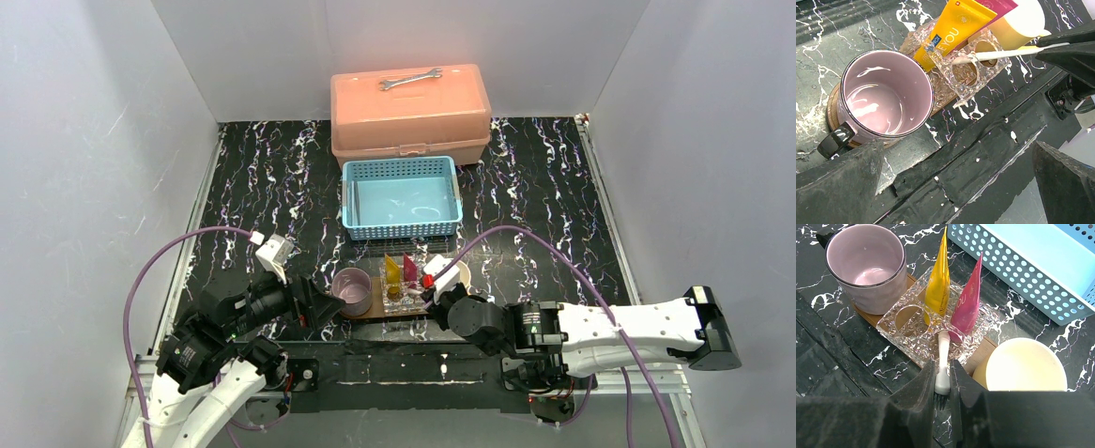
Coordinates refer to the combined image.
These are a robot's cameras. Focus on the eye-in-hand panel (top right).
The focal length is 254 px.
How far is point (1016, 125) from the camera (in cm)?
47.0
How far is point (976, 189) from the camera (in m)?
0.394
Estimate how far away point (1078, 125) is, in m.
0.556
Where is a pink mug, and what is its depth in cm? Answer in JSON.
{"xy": [884, 98], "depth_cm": 31.2}
